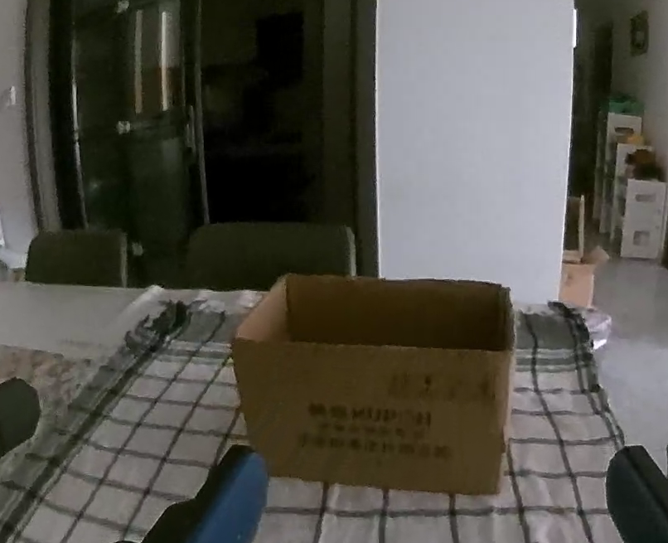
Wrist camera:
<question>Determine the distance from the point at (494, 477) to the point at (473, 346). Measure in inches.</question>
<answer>5.9</answer>
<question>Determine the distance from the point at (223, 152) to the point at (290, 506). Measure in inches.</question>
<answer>64.5</answer>
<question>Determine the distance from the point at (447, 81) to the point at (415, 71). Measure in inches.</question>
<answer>4.0</answer>
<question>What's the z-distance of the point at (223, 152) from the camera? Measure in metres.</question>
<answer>1.875</answer>
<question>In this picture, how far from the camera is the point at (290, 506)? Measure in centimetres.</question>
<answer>42.2</answer>
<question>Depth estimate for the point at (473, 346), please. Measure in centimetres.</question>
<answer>50.9</answer>
